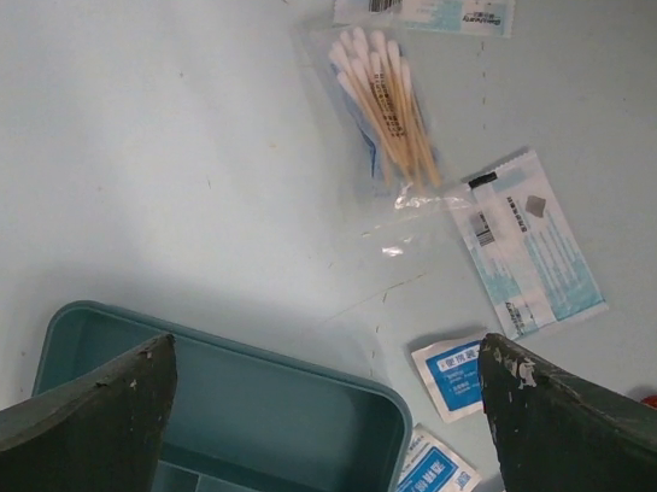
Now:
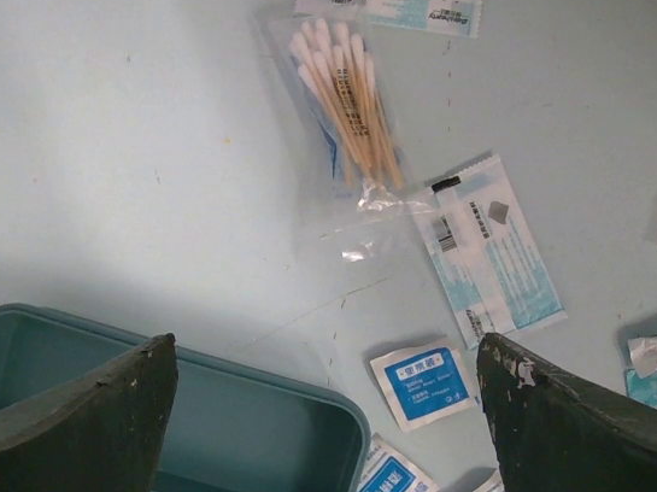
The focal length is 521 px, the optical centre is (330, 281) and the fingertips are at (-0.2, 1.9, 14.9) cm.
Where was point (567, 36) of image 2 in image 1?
[602, 31]
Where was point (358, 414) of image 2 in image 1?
[401, 404]
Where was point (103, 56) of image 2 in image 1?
[158, 72]
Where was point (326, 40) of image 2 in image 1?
[363, 47]
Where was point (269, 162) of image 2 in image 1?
[311, 164]
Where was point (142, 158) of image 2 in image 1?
[195, 165]
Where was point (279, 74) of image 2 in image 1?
[319, 81]
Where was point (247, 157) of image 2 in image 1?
[291, 160]
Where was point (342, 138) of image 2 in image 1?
[380, 139]
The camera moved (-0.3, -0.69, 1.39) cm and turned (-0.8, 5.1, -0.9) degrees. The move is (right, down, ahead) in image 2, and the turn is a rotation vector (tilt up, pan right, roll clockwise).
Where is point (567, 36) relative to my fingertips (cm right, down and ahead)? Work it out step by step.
Match in image 1: (602, 31)
Lens distortion: small
With the camera's turn undone = (602, 31) rotated by (0.8, -5.1, 0.9) degrees = (551, 36)
Disparity in x = 551 - 567 = -16 px
Pixels from centre = 551 - 330 = 221 px
Depth = (focal length * move right - pixels from centre * move ahead) / disparity = (521 * (-0.3) - 221 * 1.39) / (-16) = (-156.3 - 307.19) / (-16) = -463.49 / (-16) = 29.0 cm
Right of the camera ≈ 13.3 cm
Down from the camera ≈ -13.8 cm
Offset = (right, down, depth) - fingertips = (13.3, -13.8, 29.0) - (-0.2, 1.9, 14.9) = (13.5, -15.7, 14.1) cm
If I closed now, would that point be between the fingertips? no
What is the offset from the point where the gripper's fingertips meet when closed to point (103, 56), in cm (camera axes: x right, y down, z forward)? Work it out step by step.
Match in image 1: (158, 72)
Lens distortion: small
With the camera's turn undone = (158, 72) rotated by (0.8, -5.1, 0.9) degrees = (107, 53)
Disparity in x = 107 - 103 = 4 px, too small to triangulate
Depth by eye ≈ 28.8 cm
Right of the camera ≈ -12.7 cm
Down from the camera ≈ -12.6 cm
Offset = (right, down, depth) - fingertips = (-12.7, -12.6, 28.8) - (-0.2, 1.9, 14.9) = (-12.5, -14.5, 13.9) cm
If I closed now, would that point be between the fingertips? no
